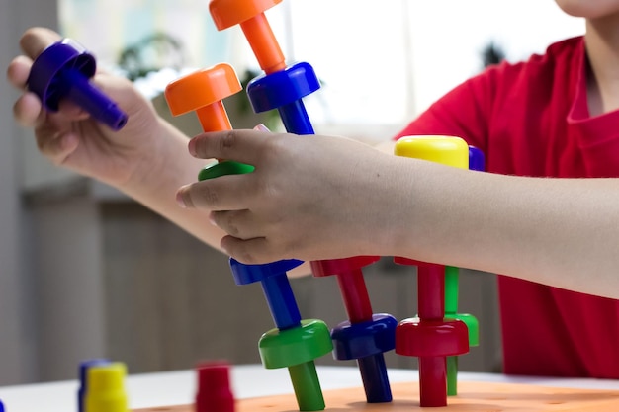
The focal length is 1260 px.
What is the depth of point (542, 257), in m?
0.604
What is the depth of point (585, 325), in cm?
86.9
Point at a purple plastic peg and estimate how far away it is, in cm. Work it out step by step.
Position in the image: (72, 82)
Edge pixels: (39, 55), (124, 124)
Size in pixels = √((124 - 39)² + (124 - 55)²) = 109 px
Actual size ≈ 6.0 cm
Depth = focal length · actual size / size in pixels = 1260 · 6.0 / 109 = 69.4 cm
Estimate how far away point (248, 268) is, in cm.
60.6
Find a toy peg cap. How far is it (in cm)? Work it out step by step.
Position in the image: (202, 88)
Edge pixels: (167, 102), (236, 76)
Size in pixels = √((236 - 167)² + (102 - 76)²) = 74 px
Actual size ≈ 3.5 cm
Depth = focal length · actual size / size in pixels = 1260 · 3.5 / 74 = 59.6 cm
